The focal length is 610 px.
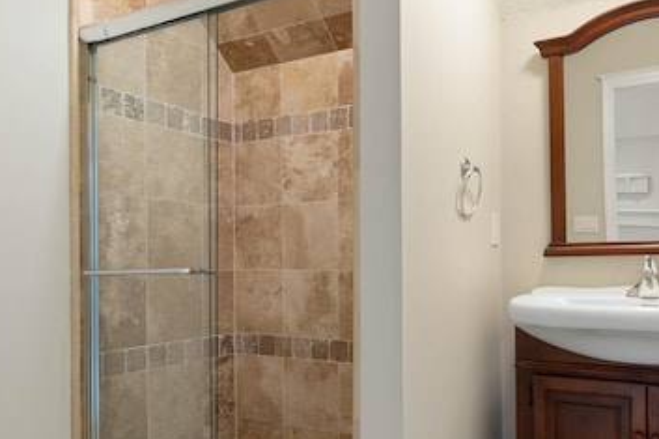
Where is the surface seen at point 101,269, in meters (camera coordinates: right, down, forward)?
(-0.81, 0.18, 2.23)

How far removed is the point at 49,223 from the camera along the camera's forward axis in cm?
218

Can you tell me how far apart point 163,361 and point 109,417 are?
0.31 meters

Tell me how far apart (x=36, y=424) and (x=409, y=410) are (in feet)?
4.37

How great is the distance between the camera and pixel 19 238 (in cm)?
208

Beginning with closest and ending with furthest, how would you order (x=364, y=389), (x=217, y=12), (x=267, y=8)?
(x=364, y=389) < (x=217, y=12) < (x=267, y=8)

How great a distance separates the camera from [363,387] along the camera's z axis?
5.14 ft

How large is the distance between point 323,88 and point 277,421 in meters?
1.57

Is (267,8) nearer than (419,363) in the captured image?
No

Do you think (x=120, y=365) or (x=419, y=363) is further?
(x=120, y=365)

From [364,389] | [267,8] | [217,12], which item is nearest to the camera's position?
[364,389]

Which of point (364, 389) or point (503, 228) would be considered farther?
point (503, 228)

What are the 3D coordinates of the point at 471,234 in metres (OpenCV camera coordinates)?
(0.47, 0.05, 1.98)

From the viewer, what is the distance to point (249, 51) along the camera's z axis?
9.68ft

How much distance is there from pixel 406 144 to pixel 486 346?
928mm

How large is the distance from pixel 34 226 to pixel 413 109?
1.35 m

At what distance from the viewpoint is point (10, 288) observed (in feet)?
6.72

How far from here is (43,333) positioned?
2140 millimetres

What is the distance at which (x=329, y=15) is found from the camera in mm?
2641

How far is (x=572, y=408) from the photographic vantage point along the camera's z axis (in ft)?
5.84

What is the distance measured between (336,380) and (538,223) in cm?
115

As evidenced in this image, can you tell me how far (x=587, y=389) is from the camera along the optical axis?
1755 millimetres

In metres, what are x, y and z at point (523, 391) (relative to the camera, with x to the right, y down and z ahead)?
(0.61, 0.54, 1.86)
